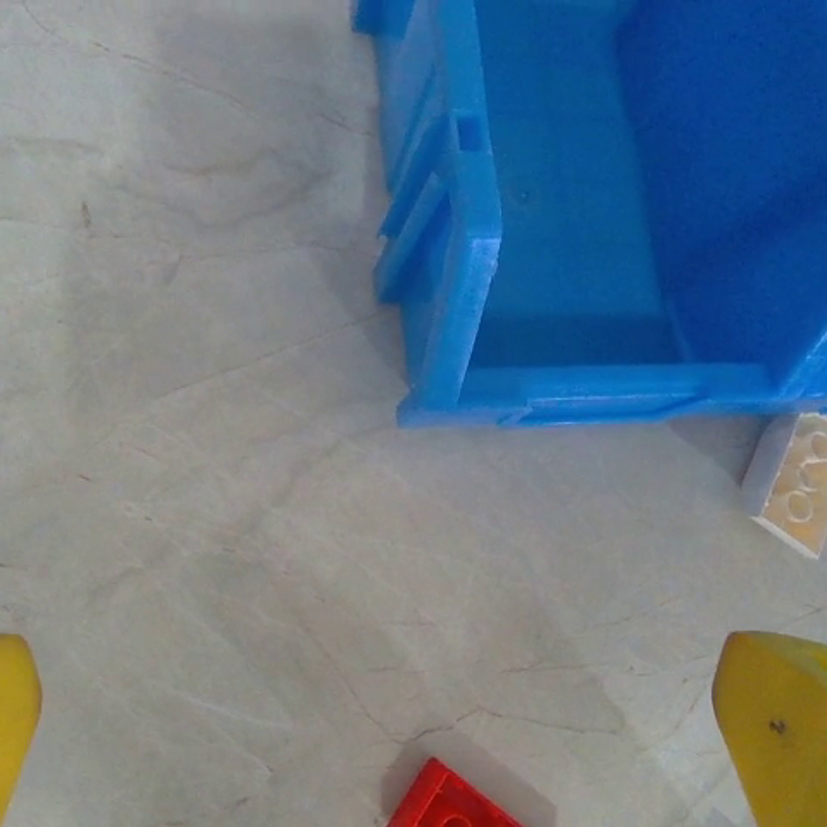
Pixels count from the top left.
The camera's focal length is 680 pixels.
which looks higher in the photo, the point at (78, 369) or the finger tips the point at (78, 369)
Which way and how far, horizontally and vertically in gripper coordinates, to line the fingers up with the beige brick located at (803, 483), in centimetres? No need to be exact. right: 19 centimetres, down: 8 centimetres
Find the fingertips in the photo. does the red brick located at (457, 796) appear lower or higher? lower
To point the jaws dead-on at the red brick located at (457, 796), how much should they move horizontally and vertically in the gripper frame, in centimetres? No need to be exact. right: 3 centimetres, down: 15 centimetres
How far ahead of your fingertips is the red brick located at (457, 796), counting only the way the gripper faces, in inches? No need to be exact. approximately 3 inches
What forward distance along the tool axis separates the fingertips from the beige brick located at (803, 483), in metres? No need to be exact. approximately 0.18 metres
